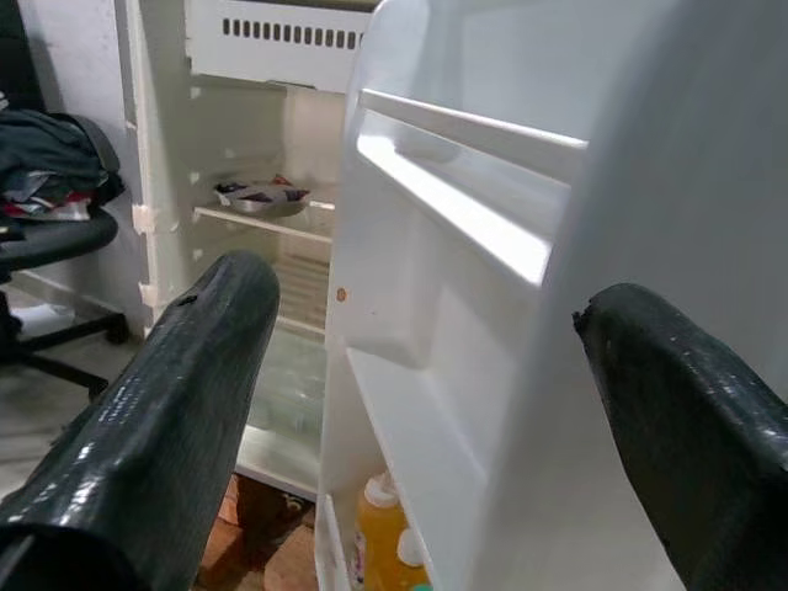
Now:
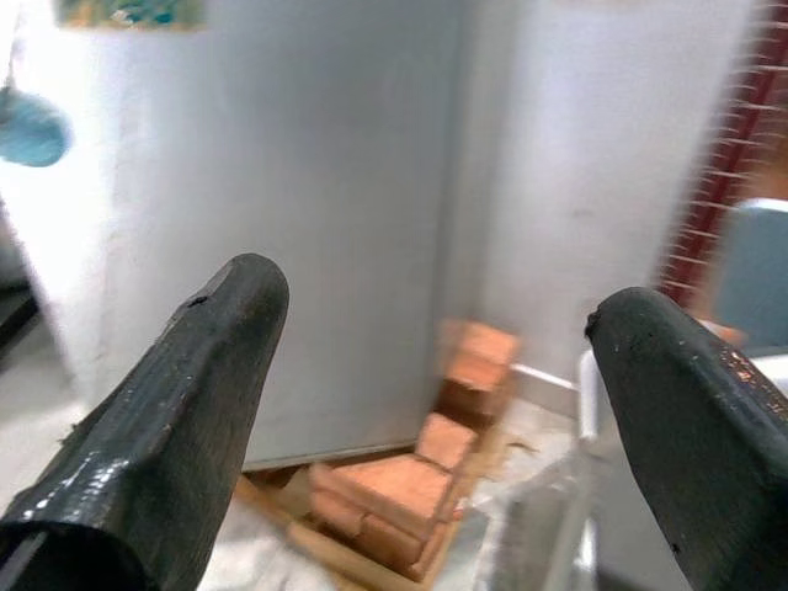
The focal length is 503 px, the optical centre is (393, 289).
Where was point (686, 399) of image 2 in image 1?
on the gripper
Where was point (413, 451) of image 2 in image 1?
hidden
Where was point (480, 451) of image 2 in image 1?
hidden
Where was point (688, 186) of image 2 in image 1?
hidden
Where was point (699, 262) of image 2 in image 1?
hidden
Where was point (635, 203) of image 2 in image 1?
hidden
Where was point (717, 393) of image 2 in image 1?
on the gripper
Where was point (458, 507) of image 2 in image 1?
out of view
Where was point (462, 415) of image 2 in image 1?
hidden
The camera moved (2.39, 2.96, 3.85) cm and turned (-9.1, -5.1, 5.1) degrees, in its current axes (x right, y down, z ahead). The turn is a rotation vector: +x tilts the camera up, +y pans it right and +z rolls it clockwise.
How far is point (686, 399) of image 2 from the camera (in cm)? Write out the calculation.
Match in image 1: it moves with the camera, so can't triangulate
Estimated depth ≈ 7.2 cm
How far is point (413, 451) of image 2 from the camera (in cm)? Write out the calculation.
Match in image 1: hidden, so can't triangulate
Estimated depth ≈ 77.4 cm
